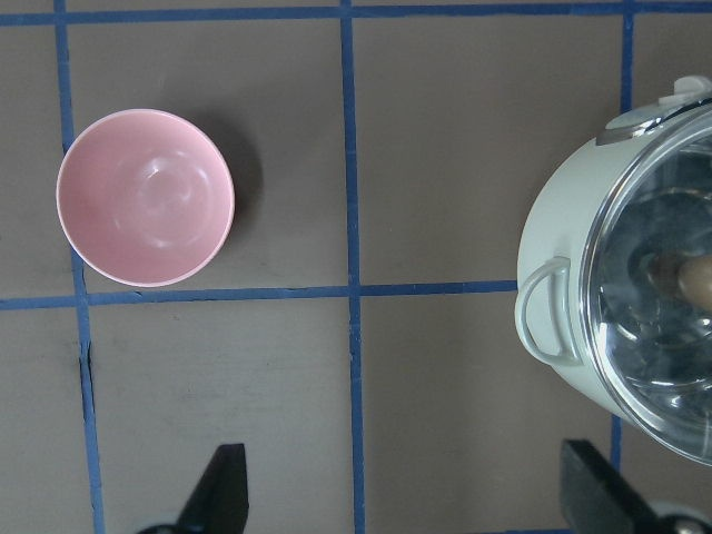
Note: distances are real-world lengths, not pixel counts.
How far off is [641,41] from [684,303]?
0.227m

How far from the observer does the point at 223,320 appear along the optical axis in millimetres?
458

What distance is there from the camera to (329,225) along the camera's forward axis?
0.452 m

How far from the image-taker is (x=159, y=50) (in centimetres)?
43.4

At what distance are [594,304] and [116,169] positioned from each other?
0.379 m

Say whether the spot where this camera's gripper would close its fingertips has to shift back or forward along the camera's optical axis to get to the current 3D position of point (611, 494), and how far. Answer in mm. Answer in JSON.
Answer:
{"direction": "back", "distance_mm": 45}

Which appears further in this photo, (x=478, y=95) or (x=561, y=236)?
(x=478, y=95)

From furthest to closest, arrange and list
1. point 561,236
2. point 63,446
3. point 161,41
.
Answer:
point 63,446 > point 161,41 > point 561,236

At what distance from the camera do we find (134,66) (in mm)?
435

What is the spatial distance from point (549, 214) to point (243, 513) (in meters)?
0.321

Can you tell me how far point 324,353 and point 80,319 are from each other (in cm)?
21.8

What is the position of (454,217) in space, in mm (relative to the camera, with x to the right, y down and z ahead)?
(83, -43, 454)

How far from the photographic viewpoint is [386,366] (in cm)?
46.6

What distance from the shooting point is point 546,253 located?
1.232 ft

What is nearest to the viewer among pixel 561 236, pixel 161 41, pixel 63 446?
pixel 561 236

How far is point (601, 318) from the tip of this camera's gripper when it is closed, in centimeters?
23.0

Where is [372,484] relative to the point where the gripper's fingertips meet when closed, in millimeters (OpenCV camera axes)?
(-1, 144, 316)

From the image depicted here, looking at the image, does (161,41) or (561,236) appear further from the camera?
(161,41)

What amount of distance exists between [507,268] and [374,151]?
0.157 meters

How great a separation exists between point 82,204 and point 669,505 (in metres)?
0.588

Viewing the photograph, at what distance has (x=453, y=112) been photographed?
0.445 metres

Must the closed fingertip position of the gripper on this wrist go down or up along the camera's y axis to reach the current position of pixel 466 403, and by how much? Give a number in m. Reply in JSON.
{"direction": "down", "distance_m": 0.067}

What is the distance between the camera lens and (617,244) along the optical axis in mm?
416

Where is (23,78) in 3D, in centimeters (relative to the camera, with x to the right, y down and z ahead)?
(-28.6, -15.9, 43.4)

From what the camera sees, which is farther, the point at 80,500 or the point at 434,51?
the point at 80,500

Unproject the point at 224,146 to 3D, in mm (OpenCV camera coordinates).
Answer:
(-118, -103, 443)

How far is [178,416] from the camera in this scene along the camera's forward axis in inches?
18.34
